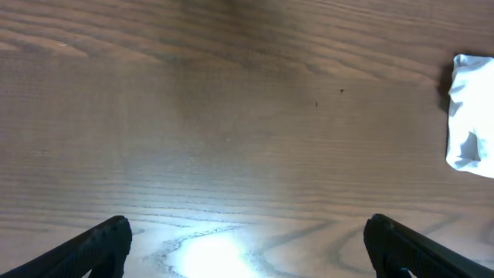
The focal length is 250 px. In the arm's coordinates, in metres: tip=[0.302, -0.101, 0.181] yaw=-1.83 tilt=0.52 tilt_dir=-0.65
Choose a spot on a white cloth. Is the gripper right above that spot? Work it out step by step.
White cloth: at (471, 123)
Spot straight below the gripper: (211, 172)
Error right in the picture ≈ 0.355 m
Error up in the picture ≈ 0.064 m
Picture right, in the arm's axes = (cos(yaw), sin(yaw)) = (cos(-1.83), sin(-1.83)) = (-0.256, -0.967)
Picture up, in the arm's axes = (-sin(yaw), cos(yaw)) = (0.967, -0.256)
Move = error right × picture right + error up × picture up = 0.355 × (-0.256, -0.967) + 0.064 × (0.967, -0.256) = (-0.029, -0.360) m
Target = tip + move = (0.302, -0.101) + (-0.029, -0.360) = (0.273, -0.461) m
Length of the move = √((-0.029)² + (-0.360)²) = 0.361 m
Lined up (within 0.02 m)? 0.361 ≥ 0.02, so no
